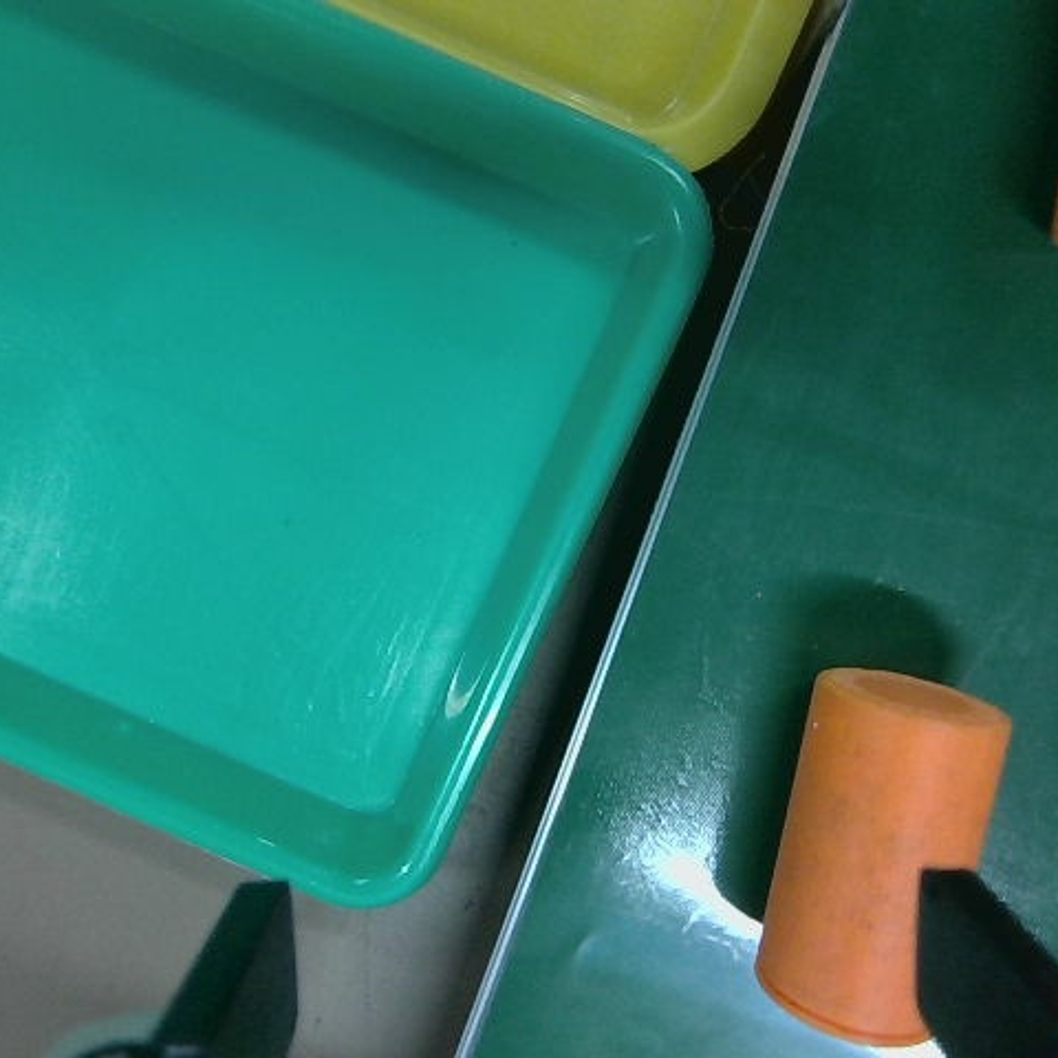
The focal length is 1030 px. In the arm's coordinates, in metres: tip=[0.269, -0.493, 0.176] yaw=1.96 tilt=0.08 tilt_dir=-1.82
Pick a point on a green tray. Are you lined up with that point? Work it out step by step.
Green tray: pixel (245, 331)
Where the gripper would land: (595, 718)
Error right in the image ≈ -0.109 m
Error up in the image ≈ 0.113 m
Image right, in the arm's axes = (cos(yaw), sin(yaw)) = (cos(1.96), sin(1.96)) = (-0.379, 0.925)
Image up, in the arm's axes = (-sin(yaw), cos(yaw)) = (-0.925, -0.379)
Move = error right × image right + error up × image up = -0.109 × (-0.379, 0.925) + 0.113 × (-0.925, -0.379) = (-0.063, -0.144) m
New position = tip + move = (0.269, -0.493) + (-0.063, -0.144) = (0.206, -0.637) m
Length of the move = √((-0.063)² + (-0.144)²) = 0.157 m
Lined up (within 0.02 m)? 0.157 ≥ 0.02, so no
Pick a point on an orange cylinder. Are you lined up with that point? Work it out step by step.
Orange cylinder: pixel (902, 750)
Where the gripper would land: (595, 718)
Error right in the image ≈ 0.070 m
Error up in the image ≈ 0.000 m
Image right, in the arm's axes = (cos(yaw), sin(yaw)) = (cos(1.96), sin(1.96)) = (-0.379, 0.925)
Image up, in the arm's axes = (-sin(yaw), cos(yaw)) = (-0.925, -0.379)
Move = error right × image right + error up × image up = 0.070 × (-0.379, 0.925) + 0.000 × (-0.925, -0.379) = (-0.027, 0.065) m
New position = tip + move = (0.269, -0.493) + (-0.027, 0.065) = (0.242, -0.428) m
Length of the move = √((-0.027)² + 0.065²) = 0.070 m
Lined up (within 0.02 m)? 0.070 ≥ 0.02, so no
